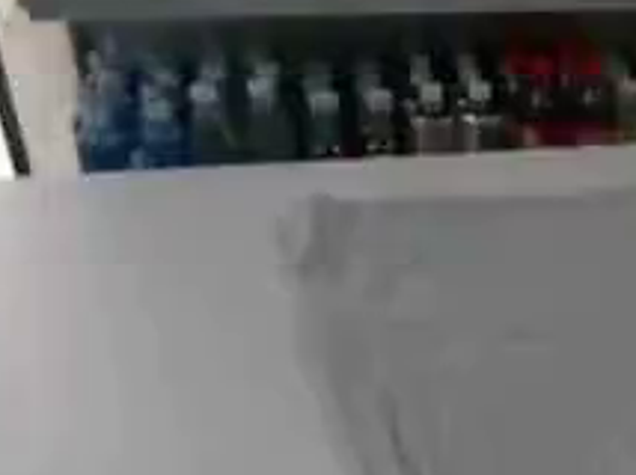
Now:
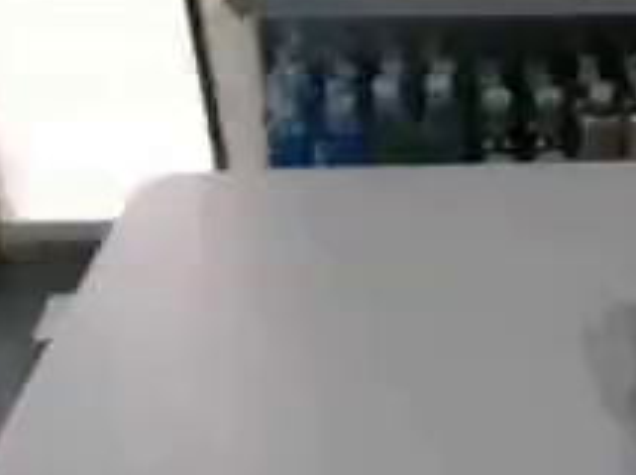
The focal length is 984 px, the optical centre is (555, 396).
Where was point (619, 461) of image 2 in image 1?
out of view
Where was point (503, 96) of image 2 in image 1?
[331, 99]
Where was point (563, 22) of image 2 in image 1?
[393, 22]
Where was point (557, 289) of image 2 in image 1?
[305, 293]
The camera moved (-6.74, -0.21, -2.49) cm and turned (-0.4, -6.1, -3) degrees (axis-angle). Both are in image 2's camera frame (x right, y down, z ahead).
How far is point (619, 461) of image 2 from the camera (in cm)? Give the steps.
Same point in image 1: out of view, so can't triangulate
Depth by eye ≈ 39.4 cm
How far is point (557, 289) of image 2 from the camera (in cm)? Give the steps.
Same point in image 1: (305, 293)
Lens distortion: small
Corrected for the turn = (305, 293) rotated by (0.4, 6.1, 3) degrees = (420, 278)
Disparity in x = 420 − 557 = -137 px
Pixels from centre = 420 − 555 = -135 px
Depth = (focal length × move right − pixels from centre × move ahead) ÷ disparity = (984 × (-6.74) − (-135) × (-2.49)) ÷ (-137) = (-6632.16 − 336.15) ÷ (-137) = -6968.31 ÷ (-137) = 50.9 cm
